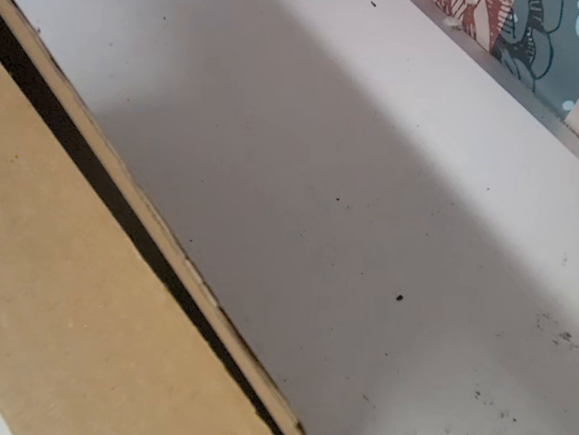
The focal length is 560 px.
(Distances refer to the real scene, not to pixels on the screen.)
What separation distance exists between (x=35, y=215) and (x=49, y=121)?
0.098ft

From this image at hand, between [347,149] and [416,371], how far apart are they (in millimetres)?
157

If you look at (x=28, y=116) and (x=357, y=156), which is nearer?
(x=28, y=116)

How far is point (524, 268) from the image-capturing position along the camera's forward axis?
351 mm

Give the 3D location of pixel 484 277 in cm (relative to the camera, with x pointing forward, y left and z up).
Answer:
(34.8, -12.9, -3.7)

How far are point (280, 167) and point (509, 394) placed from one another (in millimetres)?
203

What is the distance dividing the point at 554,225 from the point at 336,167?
0.517 feet

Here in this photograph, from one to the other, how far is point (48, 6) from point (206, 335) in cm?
37.6

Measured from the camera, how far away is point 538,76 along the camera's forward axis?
1.478ft

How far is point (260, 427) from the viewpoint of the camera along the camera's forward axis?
0.14 m

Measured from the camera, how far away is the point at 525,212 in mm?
375

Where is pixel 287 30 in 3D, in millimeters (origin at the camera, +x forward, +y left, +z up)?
(457, -4, 133)

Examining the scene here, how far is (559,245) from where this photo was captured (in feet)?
1.19

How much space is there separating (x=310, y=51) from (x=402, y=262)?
0.18m

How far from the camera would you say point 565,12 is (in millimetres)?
413

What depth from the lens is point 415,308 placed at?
337 mm

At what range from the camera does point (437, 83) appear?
0.43 meters

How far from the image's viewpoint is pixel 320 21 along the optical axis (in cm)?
46.3

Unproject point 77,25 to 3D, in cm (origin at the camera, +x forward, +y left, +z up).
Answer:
(45.0, 14.6, 12.6)
